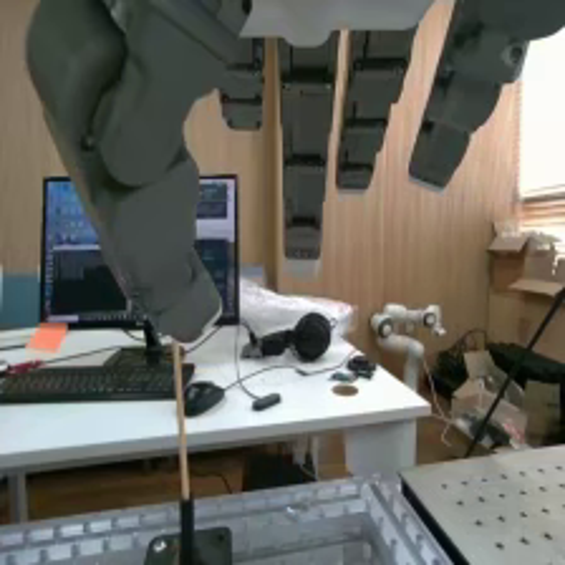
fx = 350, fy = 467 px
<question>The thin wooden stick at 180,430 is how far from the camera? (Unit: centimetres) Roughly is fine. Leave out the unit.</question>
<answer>27</answer>
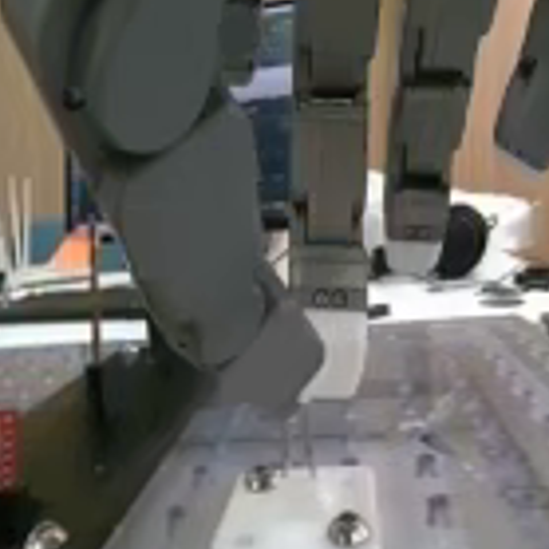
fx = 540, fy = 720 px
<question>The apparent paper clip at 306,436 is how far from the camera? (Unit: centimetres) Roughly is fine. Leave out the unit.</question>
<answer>20</answer>
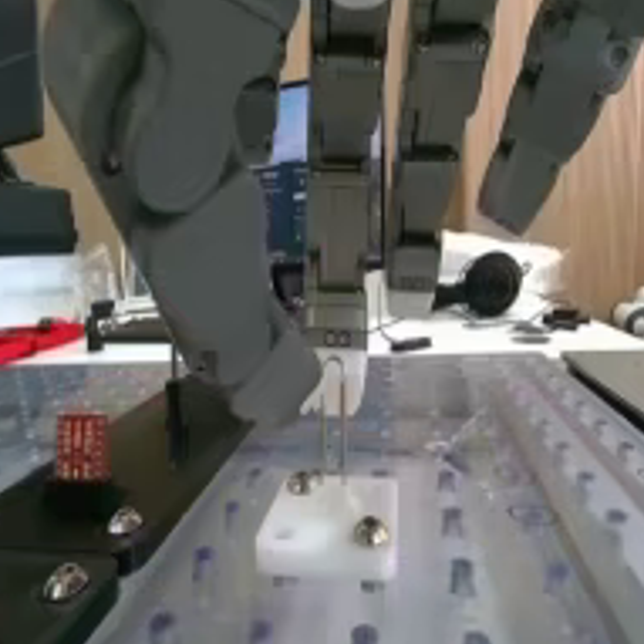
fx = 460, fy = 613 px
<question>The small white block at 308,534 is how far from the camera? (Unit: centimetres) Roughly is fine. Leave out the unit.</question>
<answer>13</answer>
